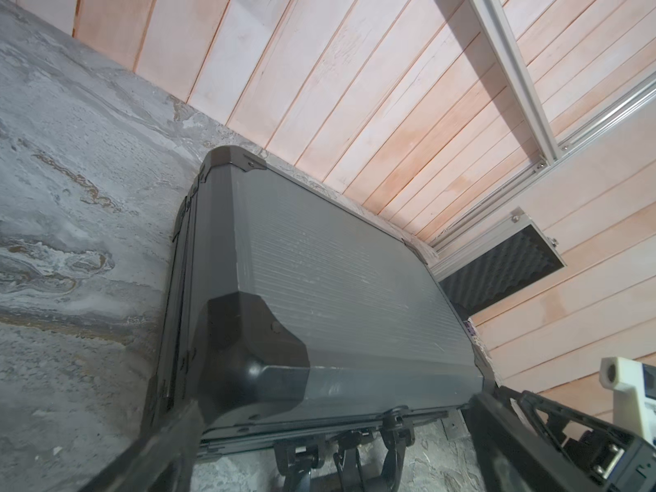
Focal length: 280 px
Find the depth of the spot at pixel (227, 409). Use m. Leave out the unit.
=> 0.125
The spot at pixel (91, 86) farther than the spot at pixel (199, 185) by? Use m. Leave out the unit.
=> 0.080
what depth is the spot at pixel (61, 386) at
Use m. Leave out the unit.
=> 0.168
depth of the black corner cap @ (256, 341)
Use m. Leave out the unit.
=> 0.137
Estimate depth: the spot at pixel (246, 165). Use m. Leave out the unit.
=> 0.248
